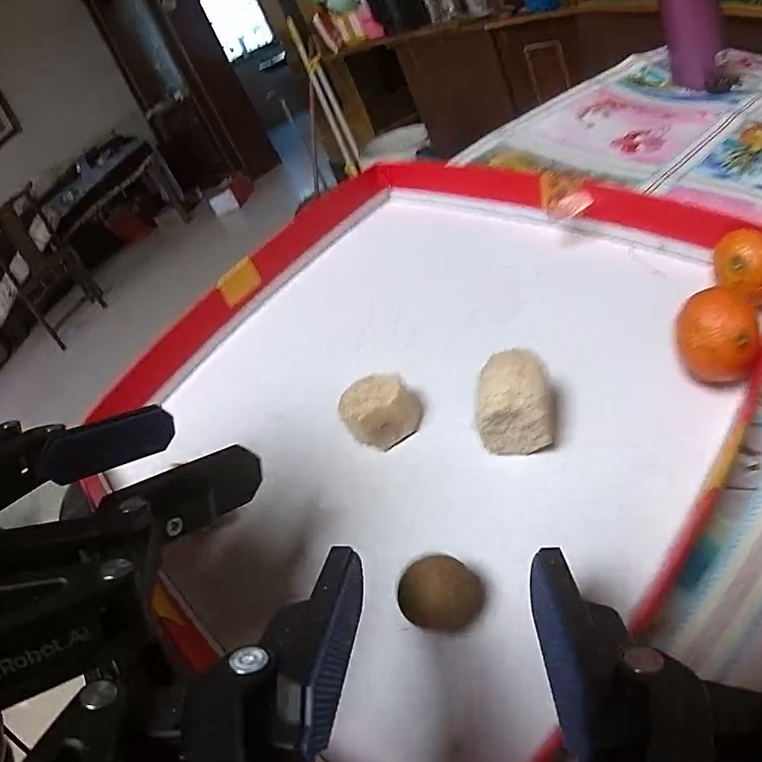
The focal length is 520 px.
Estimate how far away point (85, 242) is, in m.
3.046
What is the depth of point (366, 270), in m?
0.275
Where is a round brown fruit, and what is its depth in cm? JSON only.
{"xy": [441, 592], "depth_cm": 13.3}
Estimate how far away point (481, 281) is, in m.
0.241
